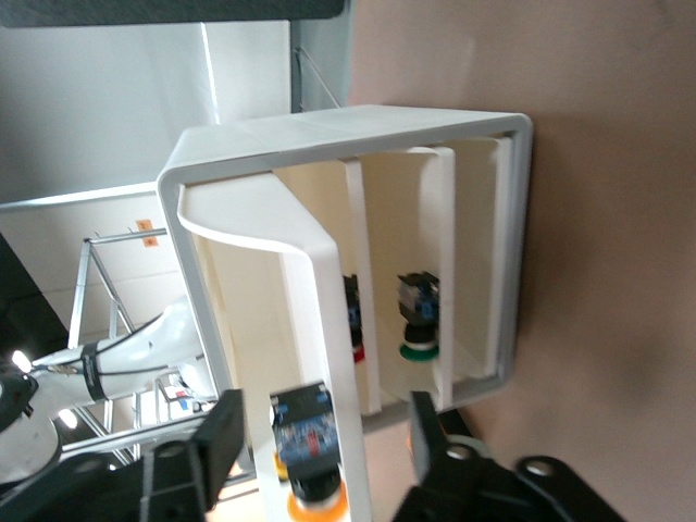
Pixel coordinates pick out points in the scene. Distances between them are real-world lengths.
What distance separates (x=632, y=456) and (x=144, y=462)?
35.0cm

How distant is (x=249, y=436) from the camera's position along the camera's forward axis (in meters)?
0.408

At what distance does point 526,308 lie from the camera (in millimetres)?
402

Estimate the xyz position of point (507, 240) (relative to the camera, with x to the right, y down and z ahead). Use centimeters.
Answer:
(14.2, -2.3, 38.3)

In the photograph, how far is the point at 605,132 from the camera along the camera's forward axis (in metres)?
0.289

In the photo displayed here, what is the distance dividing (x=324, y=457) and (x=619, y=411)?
0.752 ft

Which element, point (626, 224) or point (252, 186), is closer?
point (252, 186)

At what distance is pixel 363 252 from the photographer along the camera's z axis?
13.51 inches

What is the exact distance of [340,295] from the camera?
18.8 cm

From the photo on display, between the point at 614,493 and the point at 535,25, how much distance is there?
1.247ft

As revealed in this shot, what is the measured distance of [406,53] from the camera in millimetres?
535

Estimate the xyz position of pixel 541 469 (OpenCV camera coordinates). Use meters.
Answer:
(0.047, 0.051, 0.104)

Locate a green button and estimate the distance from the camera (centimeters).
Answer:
(419,326), 38.4 centimeters

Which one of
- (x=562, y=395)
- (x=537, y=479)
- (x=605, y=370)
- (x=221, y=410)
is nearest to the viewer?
(x=537, y=479)

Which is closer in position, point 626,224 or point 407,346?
point 626,224

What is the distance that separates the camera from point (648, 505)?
1.020ft

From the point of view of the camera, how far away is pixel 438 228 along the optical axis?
342 mm

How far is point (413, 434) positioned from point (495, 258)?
0.925 ft
